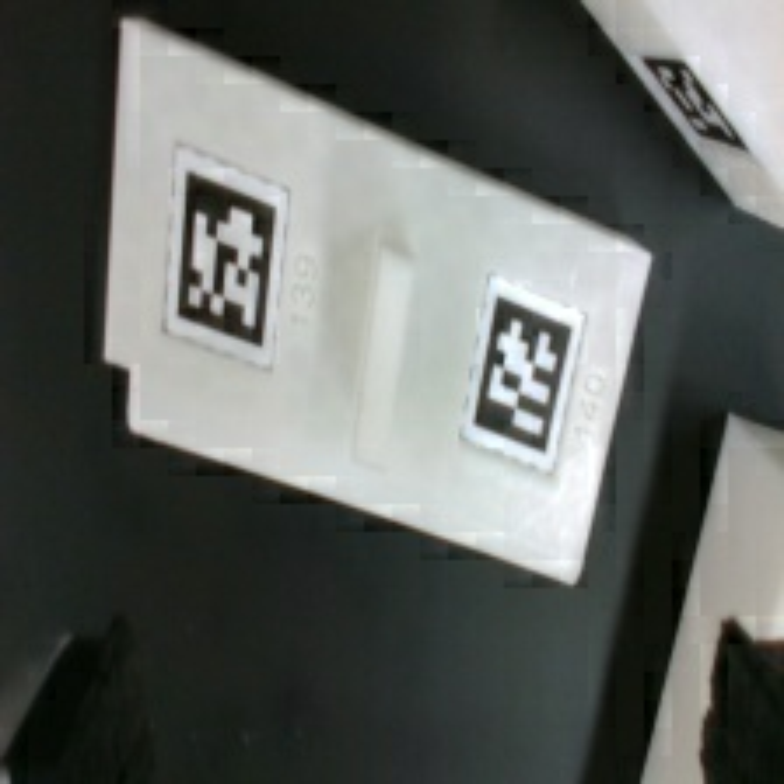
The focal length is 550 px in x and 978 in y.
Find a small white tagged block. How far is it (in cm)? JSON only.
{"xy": [306, 295], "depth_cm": 13.2}
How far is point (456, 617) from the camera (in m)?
0.166
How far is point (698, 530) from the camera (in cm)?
16.7
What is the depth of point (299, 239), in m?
0.129
